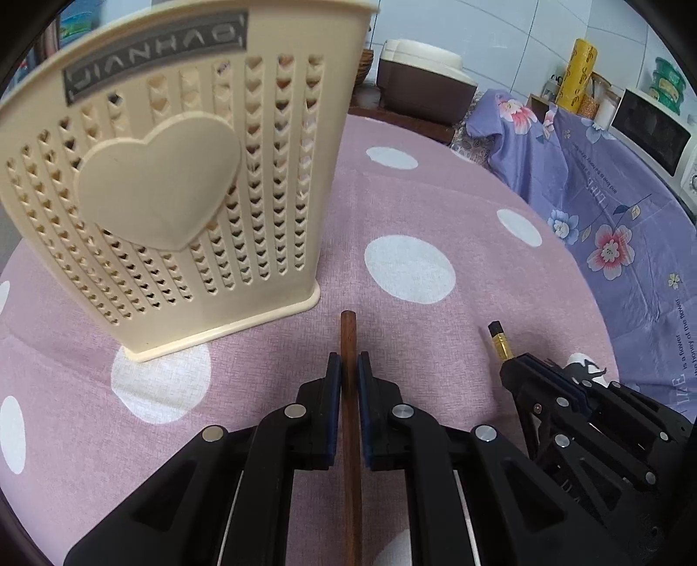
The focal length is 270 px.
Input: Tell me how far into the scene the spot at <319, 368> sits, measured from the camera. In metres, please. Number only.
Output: 0.139
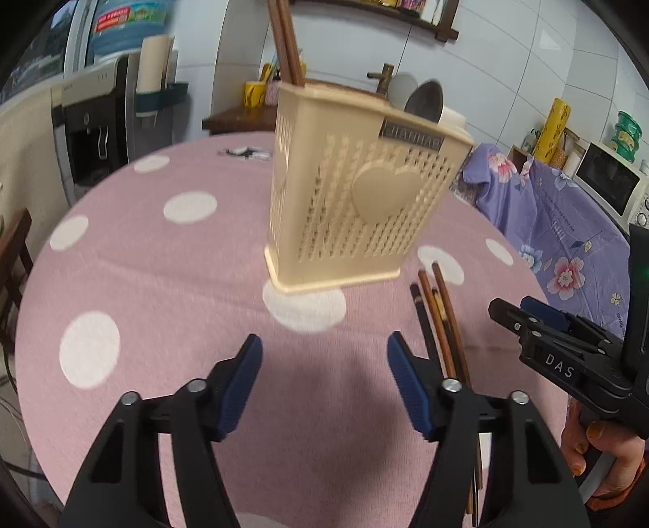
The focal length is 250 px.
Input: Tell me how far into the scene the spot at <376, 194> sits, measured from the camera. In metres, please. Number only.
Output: 0.158
